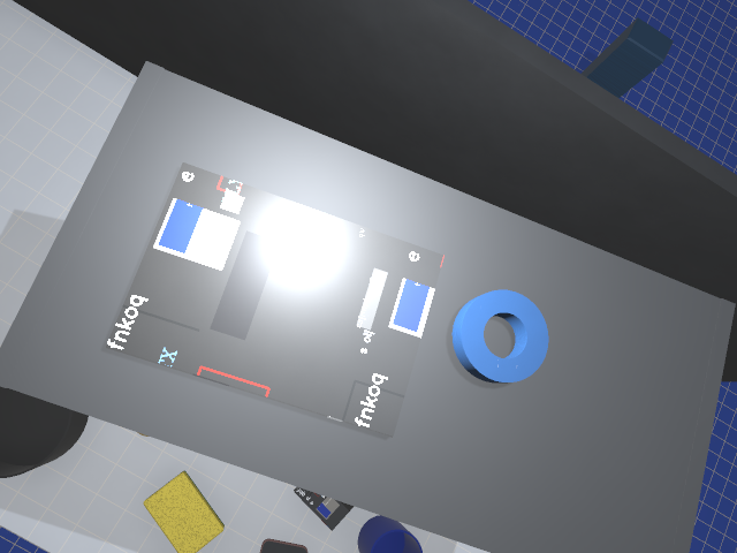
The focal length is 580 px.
Operator: How far apart, point to point, are the book @ (x=279, y=301) and the sponge @ (x=184, y=514), in cm?
Robot: 63.6
Operator: closer to camera: the book @ (x=279, y=301) or the sponge @ (x=184, y=514)?
Robot: book
Operator: Okay, the surface at (x=378, y=538) versus the surface at (x=288, y=304): which one's closer to the camera?
Robot: surface at (x=288, y=304)
Operator: Estimate depth: the surface at (x=285, y=463). (Unit: cm)
Robot: 37.4
Operator: Estimate how far from the lens the surface at (x=445, y=463) is. (Unit: cm)
Robot: 39.4
